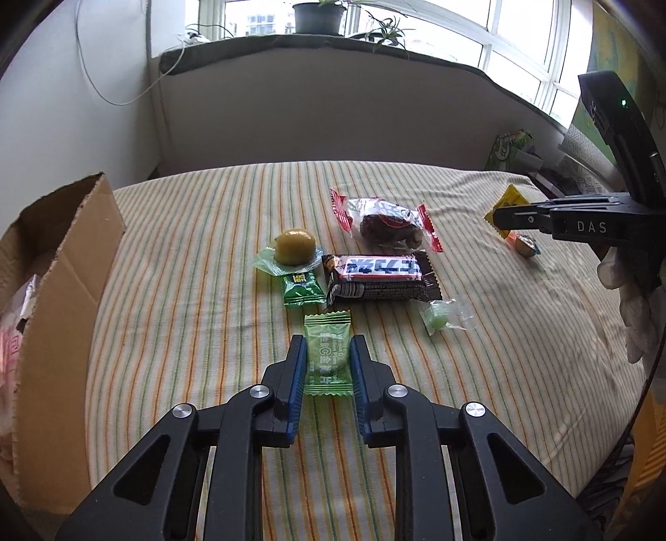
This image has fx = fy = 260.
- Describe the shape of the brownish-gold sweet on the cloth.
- It is round, like a small ball.
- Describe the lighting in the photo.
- Daylight from bright windows behind
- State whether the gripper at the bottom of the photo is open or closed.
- It is partly open, with a gap between its two fingers.
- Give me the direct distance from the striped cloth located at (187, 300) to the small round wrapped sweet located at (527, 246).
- About 29.9 cm
